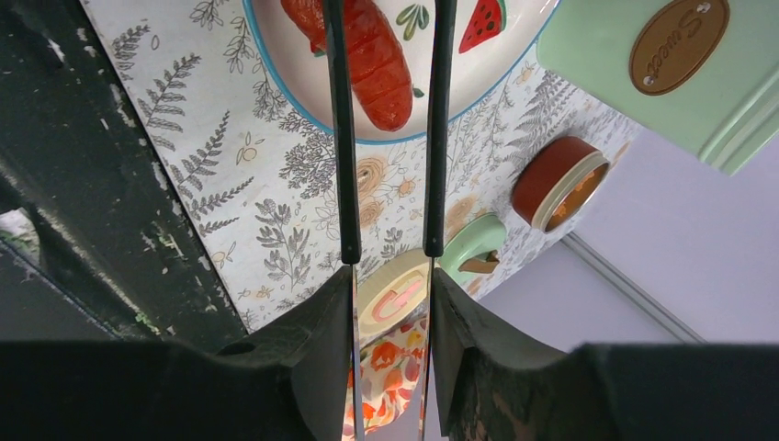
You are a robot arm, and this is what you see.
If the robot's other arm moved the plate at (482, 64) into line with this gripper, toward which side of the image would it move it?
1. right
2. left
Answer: 2.
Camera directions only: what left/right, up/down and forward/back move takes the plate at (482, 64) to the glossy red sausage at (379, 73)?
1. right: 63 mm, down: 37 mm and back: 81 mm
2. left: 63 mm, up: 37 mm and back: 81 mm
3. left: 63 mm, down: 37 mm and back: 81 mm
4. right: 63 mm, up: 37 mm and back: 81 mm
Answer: 3.
